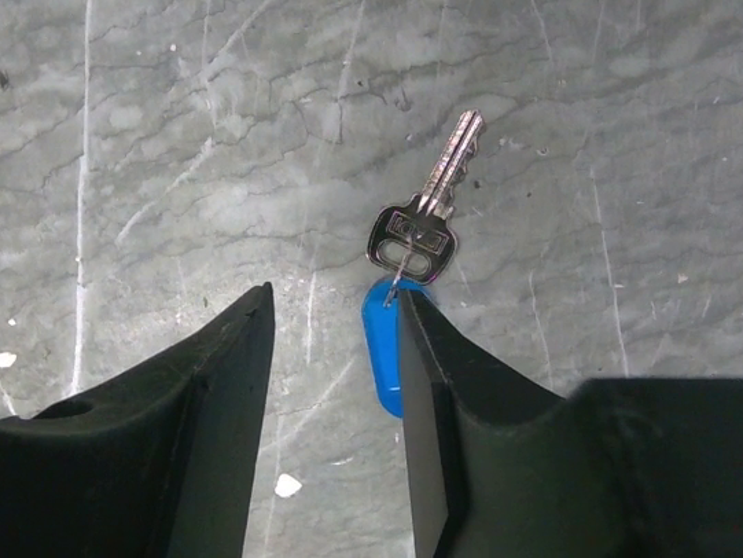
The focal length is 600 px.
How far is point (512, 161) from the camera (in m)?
0.168
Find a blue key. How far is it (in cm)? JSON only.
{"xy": [379, 316], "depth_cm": 18.2}
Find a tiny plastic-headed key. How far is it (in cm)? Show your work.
Pixel: (411, 238)
Endpoints: (396, 272), (477, 111)
Size in the image = √((477 - 396)² + (272 - 111)²) = 180 px
Real size ≈ 5.2 cm
Depth = focal length × real size / size in the image = 600 × 5.2 / 180 = 17.3 cm
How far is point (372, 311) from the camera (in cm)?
18.2
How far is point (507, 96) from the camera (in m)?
0.163
